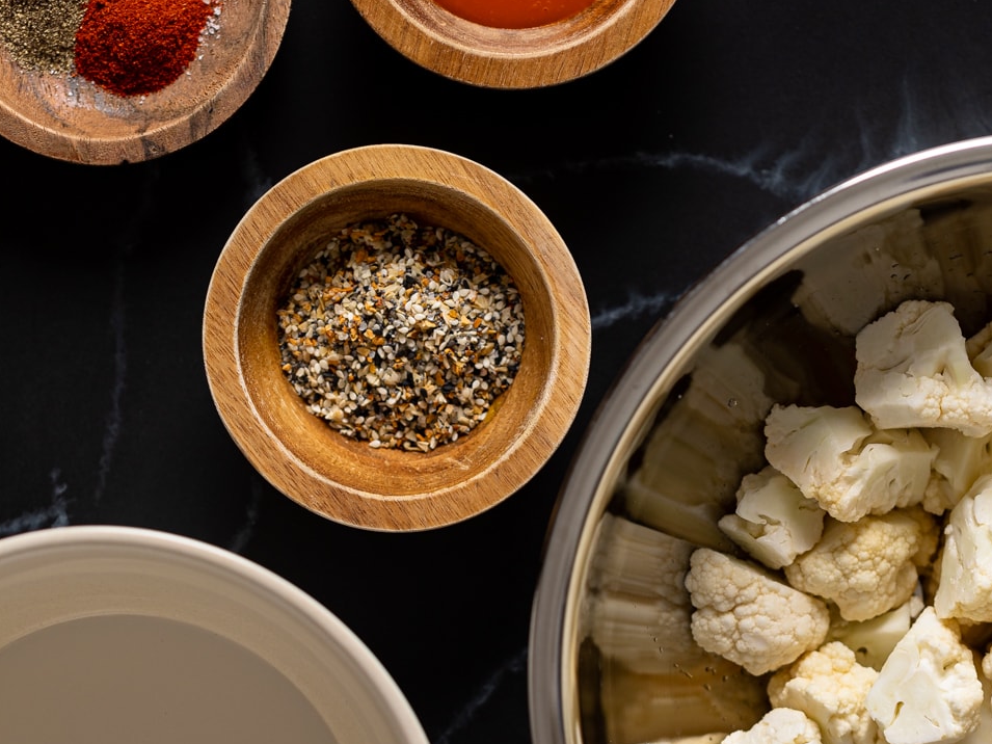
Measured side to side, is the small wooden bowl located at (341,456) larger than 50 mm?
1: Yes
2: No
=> 1
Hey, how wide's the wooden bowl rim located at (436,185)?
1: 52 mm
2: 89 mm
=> 2
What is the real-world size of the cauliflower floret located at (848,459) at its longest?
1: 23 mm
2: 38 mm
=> 2
